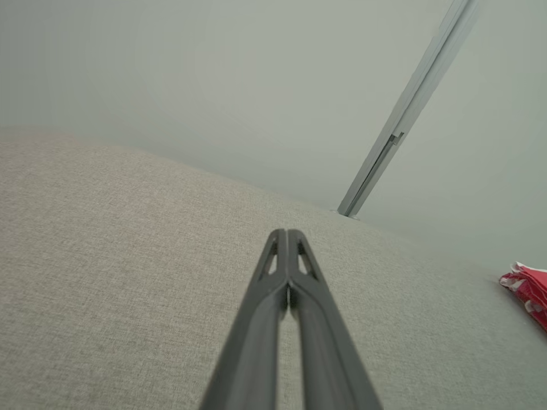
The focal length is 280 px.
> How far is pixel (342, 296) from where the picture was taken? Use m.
0.282 m
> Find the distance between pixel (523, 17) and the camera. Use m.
0.586 m
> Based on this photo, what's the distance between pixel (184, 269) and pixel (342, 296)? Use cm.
15.8 cm
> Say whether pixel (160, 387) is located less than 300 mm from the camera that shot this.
yes
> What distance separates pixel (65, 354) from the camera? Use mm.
165 mm
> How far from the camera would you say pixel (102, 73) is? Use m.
0.648 m
